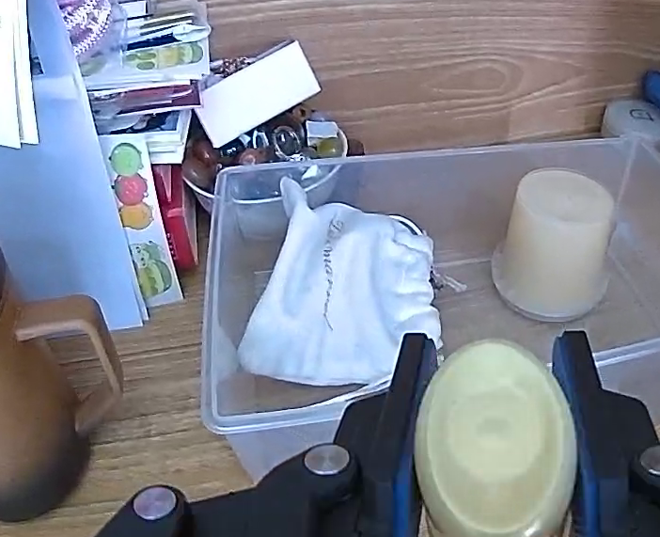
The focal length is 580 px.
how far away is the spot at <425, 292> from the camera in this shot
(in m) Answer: 0.29
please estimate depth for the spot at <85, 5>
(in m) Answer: 0.25
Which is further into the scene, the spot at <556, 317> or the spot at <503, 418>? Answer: spot at <556, 317>
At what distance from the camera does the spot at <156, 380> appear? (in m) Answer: 0.30
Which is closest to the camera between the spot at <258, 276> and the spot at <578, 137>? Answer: spot at <258, 276>
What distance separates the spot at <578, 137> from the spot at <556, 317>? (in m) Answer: 0.24
